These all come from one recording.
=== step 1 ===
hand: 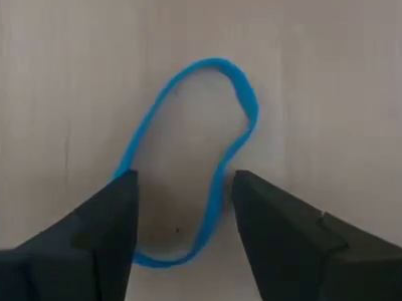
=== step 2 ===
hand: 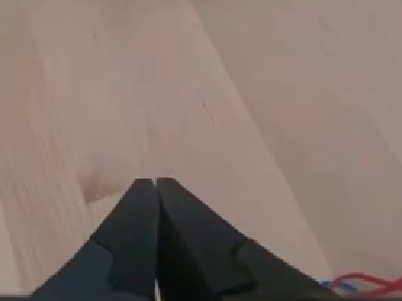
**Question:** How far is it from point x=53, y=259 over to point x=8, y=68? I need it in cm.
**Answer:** 12.1

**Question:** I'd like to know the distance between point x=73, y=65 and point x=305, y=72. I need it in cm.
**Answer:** 12.6

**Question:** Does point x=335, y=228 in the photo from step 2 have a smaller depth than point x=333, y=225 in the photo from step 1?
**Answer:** No.

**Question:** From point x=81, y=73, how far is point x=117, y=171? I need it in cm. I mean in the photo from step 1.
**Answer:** 3.5

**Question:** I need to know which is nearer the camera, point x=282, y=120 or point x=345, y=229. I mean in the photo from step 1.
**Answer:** point x=345, y=229

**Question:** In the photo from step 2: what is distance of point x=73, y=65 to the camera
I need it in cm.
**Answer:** 26.5

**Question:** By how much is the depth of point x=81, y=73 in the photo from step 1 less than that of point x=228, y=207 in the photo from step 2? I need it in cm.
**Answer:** 12.4

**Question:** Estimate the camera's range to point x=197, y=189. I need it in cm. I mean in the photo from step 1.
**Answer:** 10.8

